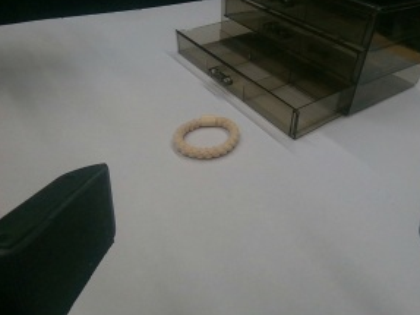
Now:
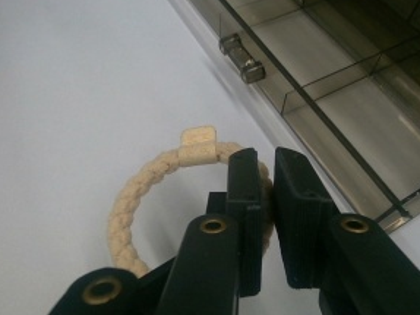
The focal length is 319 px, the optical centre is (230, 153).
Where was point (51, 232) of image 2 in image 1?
[134, 144]
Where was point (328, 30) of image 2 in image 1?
[265, 68]
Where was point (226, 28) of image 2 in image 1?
[211, 64]
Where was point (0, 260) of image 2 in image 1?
[112, 154]
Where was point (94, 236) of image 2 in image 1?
[155, 145]
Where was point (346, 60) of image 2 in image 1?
[275, 79]
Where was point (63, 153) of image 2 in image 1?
[133, 119]
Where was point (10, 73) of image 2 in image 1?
[97, 92]
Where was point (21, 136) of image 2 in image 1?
[110, 114]
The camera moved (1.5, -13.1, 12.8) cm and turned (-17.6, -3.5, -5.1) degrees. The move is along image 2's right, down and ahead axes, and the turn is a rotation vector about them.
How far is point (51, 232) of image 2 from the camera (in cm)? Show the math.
Same point in image 1: (134, 144)
Lens distortion: small
Corrected for the turn = (134, 144) rotated by (17.6, 3.5, 5.1) degrees = (156, 35)
Disparity in y = 35 - 232 = -197 px
Pixels from centre = 35 - 153 = -118 px
Depth = (focal length × move down - pixels from centre × move ahead) / disparity = (319 × (-13.1) - (-118) × 12.8) / (-197) = (-4178.9 - (-1510.4)) / (-197) = -2668.5 / (-197) = 13.5 cm
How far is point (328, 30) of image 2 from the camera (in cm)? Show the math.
Same point in image 1: (265, 68)
Lens distortion: small
Corrected for the turn = (265, 68) rotated by (17.6, 3.5, 5.1) degrees = (305, -47)
Disparity in y = -47 - 30 = -77 px
Pixels from centre = -47 - 153 = -200 px
Depth = (focal length × move down - pixels from centre × move ahead) / disparity = (319 × (-13.1) - (-200) × 12.8) / (-77) = (-4178.9 - (-2560)) / (-77) = -1618.9 / (-77) = 21.0 cm
